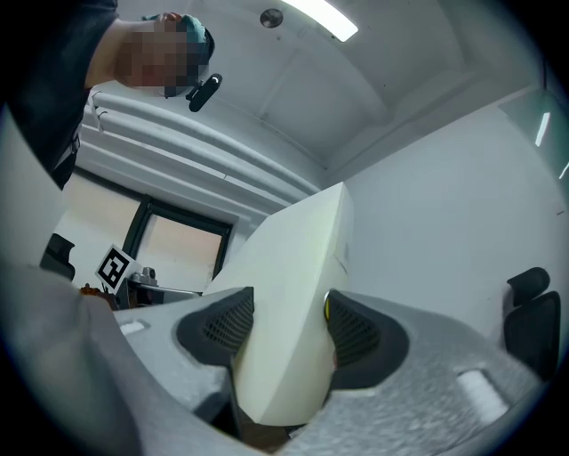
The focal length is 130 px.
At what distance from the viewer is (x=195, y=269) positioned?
1153 mm

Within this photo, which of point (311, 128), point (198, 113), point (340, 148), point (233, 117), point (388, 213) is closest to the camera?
point (388, 213)

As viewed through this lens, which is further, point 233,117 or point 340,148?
point 340,148

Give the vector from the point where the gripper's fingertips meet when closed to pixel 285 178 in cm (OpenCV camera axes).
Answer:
(0.7, -41.5, 96.0)

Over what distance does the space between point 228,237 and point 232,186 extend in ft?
1.791

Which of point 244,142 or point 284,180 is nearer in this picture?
point 284,180

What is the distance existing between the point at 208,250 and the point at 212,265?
0.544 ft

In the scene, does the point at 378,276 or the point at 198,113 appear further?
the point at 198,113

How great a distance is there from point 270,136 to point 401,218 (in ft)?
6.509

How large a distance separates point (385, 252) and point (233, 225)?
1537 mm

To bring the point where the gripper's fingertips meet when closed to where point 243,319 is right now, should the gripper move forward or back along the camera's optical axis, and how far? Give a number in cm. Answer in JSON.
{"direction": "back", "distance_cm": 2.5}

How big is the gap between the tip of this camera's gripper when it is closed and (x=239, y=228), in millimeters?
1216

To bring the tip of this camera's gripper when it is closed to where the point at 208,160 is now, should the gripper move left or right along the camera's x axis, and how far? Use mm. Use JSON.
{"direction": "left", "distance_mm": 597}

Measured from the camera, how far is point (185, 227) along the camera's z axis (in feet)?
3.931

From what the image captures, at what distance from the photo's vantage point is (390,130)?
1395mm

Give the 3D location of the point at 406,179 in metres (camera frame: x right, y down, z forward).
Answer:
(1.192, -0.428, 1.027)

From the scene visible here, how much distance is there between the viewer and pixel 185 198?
40.08 inches

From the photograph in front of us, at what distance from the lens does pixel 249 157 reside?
889mm

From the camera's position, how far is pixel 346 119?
1725 mm

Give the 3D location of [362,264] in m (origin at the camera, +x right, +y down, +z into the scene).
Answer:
(0.758, 0.408, 1.198)

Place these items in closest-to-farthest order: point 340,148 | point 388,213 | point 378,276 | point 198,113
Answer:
point 378,276 < point 388,213 < point 198,113 < point 340,148

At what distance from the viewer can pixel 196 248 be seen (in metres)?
1.216

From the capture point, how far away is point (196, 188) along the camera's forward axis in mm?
1094

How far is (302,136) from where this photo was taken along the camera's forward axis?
6.686ft

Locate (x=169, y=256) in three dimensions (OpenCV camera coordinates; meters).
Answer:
(-1.122, 0.320, 1.037)

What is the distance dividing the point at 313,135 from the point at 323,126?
230mm

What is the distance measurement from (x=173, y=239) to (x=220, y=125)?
1460 millimetres
